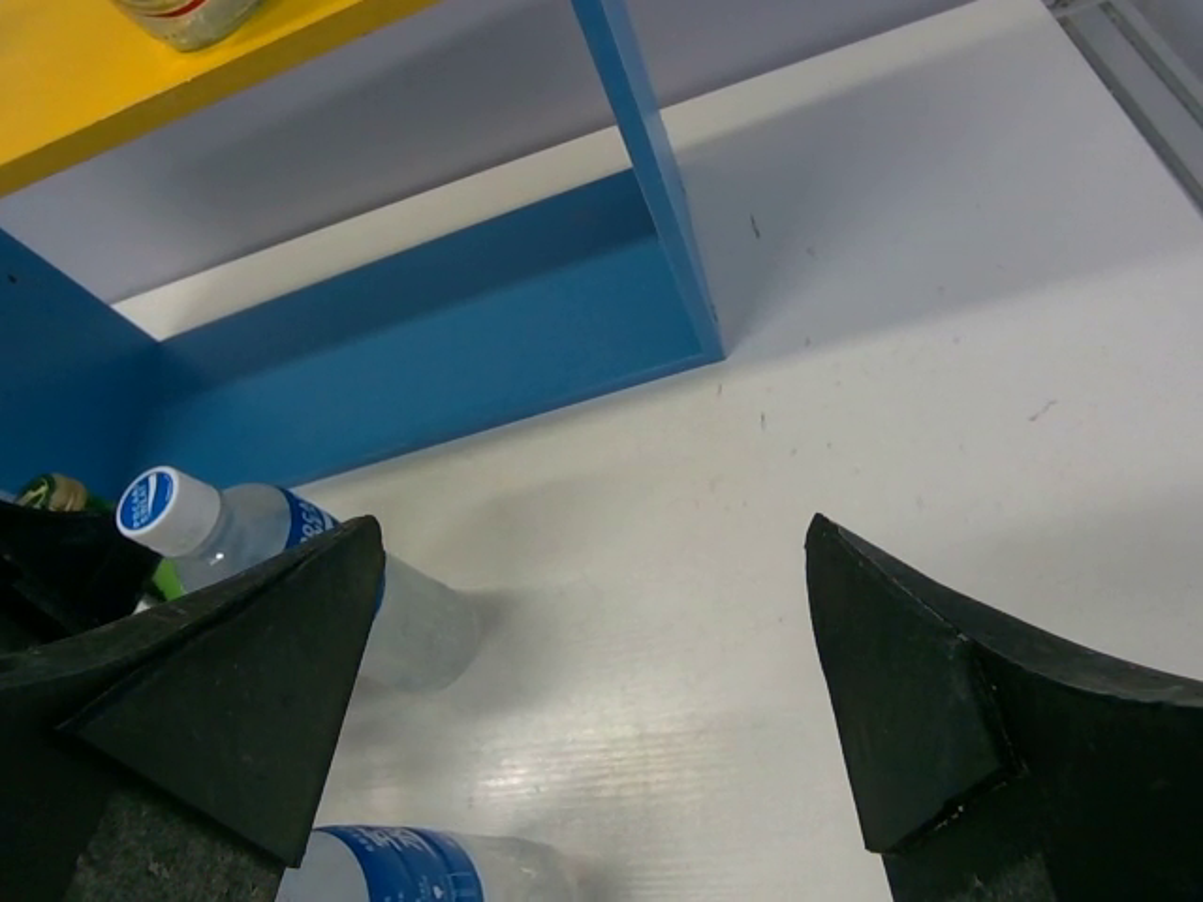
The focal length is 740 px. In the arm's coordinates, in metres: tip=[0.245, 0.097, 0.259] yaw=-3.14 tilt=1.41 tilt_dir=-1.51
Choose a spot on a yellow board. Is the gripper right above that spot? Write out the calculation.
Yellow board: at (89, 83)
Going straight down, the gripper lands at: (783, 732)
Error right in the picture ≈ -0.236 m
Error up in the picture ≈ 0.237 m
Picture right, in the arm's axes = (cos(yaw), sin(yaw)) = (cos(-3.14), sin(-3.14)) = (-1.000, -0.002)
Picture up, in the arm's axes = (-sin(yaw), cos(yaw)) = (0.002, -1.000)
Move = error right · picture right + error up · picture up = -0.236 · (-1.000, -0.002) + 0.237 · (0.002, -1.000) = (0.236, -0.237) m
New position = tip + move = (0.245, 0.097) + (0.236, -0.237) = (0.481, -0.140) m
Distance to move = √(0.236² + (-0.237)²) = 0.334 m
Lined up (within 0.02 m)? 0.334 ≥ 0.02, so no
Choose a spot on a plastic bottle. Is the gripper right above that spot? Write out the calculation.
Plastic bottle: at (215, 534)
Going straight down, the gripper lands at: (783, 732)
Error right in the picture ≈ -0.186 m
Error up in the picture ≈ 0.053 m
Picture right, in the arm's axes = (cos(yaw), sin(yaw)) = (cos(-3.14), sin(-3.14)) = (-1.000, -0.002)
Picture up, in the arm's axes = (-sin(yaw), cos(yaw)) = (0.002, -1.000)
Move = error right · picture right + error up · picture up = -0.186 · (-1.000, -0.002) + 0.053 · (0.002, -1.000) = (0.186, -0.053) m
New position = tip + move = (0.245, 0.097) + (0.186, -0.053) = (0.431, 0.044) m
Distance to move = √(0.186² + (-0.053)²) = 0.193 m
Lined up (within 0.02 m)? 0.193 ≥ 0.02, so no
